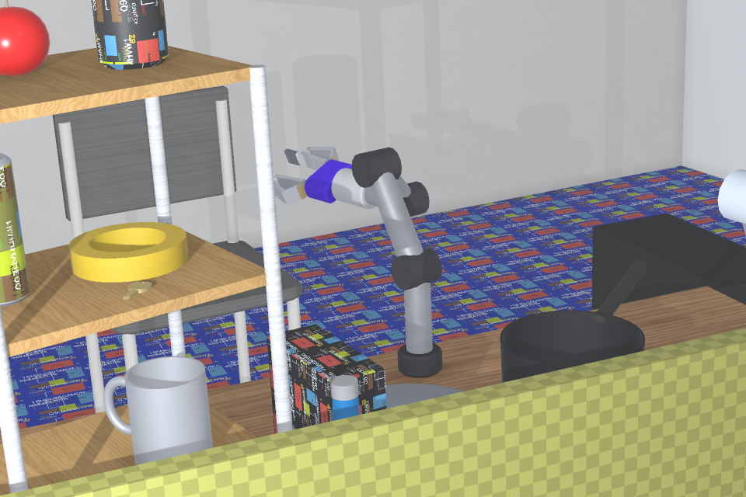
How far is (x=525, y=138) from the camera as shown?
16.329ft

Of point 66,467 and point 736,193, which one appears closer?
point 66,467

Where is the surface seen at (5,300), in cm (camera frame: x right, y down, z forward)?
(-33.3, 4.7, 115.0)

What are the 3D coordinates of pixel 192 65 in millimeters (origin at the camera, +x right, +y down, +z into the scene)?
(-166, -168, 1167)

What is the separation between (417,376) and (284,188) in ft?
1.410

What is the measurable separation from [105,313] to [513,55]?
12.745 feet

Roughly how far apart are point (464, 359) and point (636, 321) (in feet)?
1.056

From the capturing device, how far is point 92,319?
111.4 centimetres

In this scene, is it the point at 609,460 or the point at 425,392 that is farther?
the point at 425,392

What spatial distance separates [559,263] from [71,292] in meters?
3.218

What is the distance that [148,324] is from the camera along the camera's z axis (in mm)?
2700

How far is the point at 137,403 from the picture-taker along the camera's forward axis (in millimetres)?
1234

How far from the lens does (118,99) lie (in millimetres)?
1075

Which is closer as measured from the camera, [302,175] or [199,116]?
[199,116]

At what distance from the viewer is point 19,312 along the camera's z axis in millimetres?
1139

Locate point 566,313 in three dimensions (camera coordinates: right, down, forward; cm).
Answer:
(28.5, 9.5, 186.5)

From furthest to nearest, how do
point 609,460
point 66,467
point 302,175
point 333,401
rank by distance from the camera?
point 302,175 → point 333,401 → point 66,467 → point 609,460

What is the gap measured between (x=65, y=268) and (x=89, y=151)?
5.759 ft

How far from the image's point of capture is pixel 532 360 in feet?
5.582

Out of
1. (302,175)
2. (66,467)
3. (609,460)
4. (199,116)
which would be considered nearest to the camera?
(609,460)

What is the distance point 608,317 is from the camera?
6.045 feet

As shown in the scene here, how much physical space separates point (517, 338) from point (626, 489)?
3.258ft

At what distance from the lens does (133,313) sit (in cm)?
113.2
